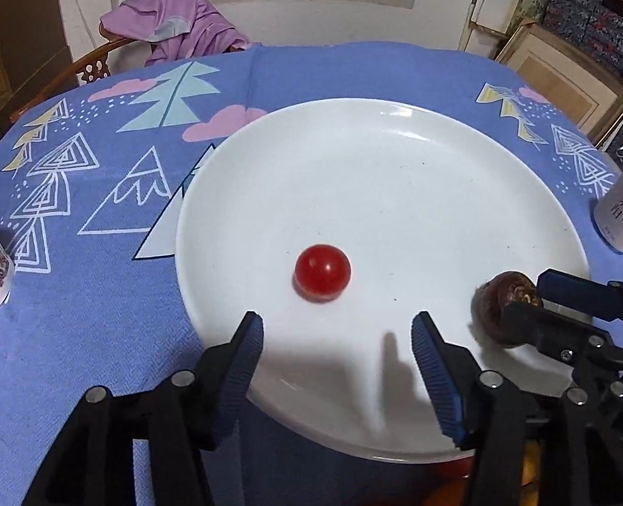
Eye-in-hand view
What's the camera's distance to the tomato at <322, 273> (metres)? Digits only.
0.145
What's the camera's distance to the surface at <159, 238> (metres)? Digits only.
0.187
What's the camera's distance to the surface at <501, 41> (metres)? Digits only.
1.018
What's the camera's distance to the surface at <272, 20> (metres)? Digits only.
0.928
